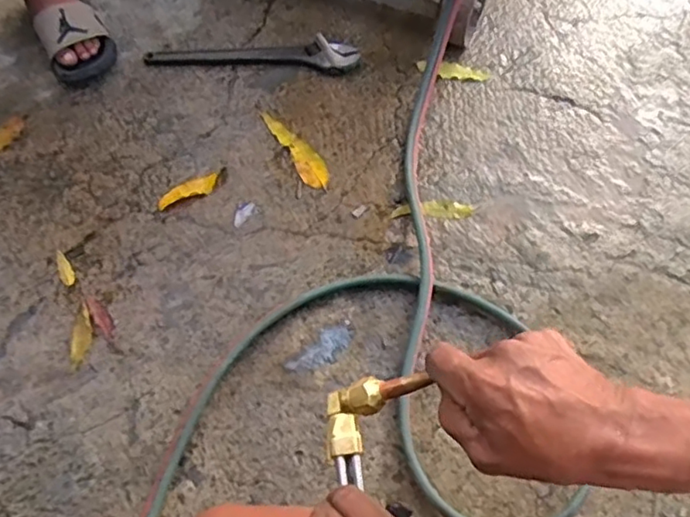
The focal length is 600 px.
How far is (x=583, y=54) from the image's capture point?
107.9 cm

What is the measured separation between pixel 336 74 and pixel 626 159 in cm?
49.6

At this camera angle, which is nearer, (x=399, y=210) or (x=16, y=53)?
(x=399, y=210)

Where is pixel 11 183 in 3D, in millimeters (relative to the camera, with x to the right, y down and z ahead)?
(-495, -112, 893)

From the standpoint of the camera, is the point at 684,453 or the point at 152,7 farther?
the point at 152,7

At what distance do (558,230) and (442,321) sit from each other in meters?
0.241

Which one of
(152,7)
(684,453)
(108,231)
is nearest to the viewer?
(684,453)

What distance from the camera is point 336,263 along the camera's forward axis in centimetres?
86.0

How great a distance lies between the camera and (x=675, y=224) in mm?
917

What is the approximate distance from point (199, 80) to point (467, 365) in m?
0.810

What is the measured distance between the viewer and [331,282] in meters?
0.835

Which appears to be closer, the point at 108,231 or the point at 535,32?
the point at 108,231

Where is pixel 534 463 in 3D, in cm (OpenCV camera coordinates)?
(11.0, 11.9, 34.9)

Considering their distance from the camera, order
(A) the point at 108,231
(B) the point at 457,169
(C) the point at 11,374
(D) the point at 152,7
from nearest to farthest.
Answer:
(C) the point at 11,374 → (A) the point at 108,231 → (B) the point at 457,169 → (D) the point at 152,7

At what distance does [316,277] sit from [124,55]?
1.749ft

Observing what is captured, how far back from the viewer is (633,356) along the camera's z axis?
31.40 inches

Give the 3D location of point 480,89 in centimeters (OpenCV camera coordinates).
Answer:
(23.5, -29.2, 103.9)

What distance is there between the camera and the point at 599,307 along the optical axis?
0.833 meters

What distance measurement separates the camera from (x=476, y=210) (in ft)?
3.009

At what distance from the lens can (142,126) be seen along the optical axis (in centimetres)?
96.0

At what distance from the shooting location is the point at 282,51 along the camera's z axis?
3.431ft

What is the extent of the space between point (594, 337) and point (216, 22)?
0.825m

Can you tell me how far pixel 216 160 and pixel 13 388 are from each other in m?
0.427
